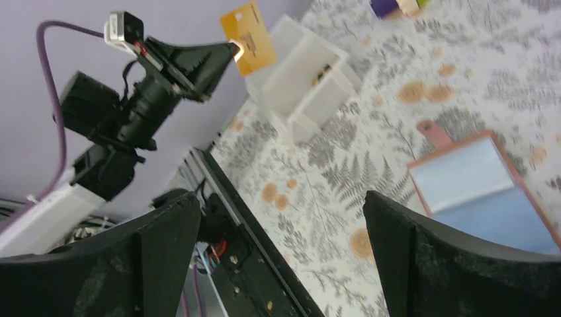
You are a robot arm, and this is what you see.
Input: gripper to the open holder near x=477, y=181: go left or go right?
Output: right
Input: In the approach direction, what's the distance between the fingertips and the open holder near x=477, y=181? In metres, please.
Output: around 0.11 m
